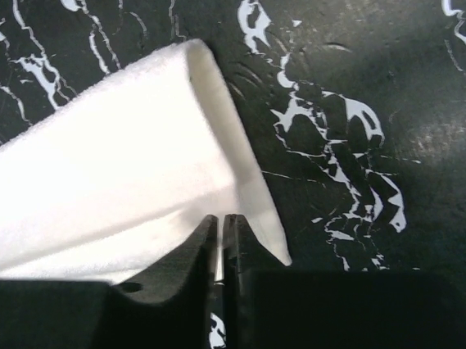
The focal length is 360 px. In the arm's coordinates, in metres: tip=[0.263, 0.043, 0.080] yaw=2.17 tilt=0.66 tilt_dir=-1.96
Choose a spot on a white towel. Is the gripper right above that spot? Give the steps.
White towel: at (72, 207)
Spot straight below the gripper: (270, 172)
Error right in the picture ≈ -0.151 m
Error up in the picture ≈ -0.044 m
Picture right, in the arm's axes = (cos(yaw), sin(yaw)) = (cos(2.17), sin(2.17)) = (-0.564, 0.826)
Picture up, in the arm's axes = (-sin(yaw), cos(yaw)) = (-0.826, -0.564)
Move = error right * picture right + error up * picture up = -0.151 * (-0.564, 0.826) + (-0.044) * (-0.826, -0.564) = (0.122, -0.100) m
Target = tip + move = (0.263, 0.043) + (0.122, -0.100) = (0.385, -0.057) m
Length of the move = sqrt(0.122^2 + (-0.100)^2) = 0.158 m
Lined up (within 0.02 m)? 0.158 >= 0.02, so no
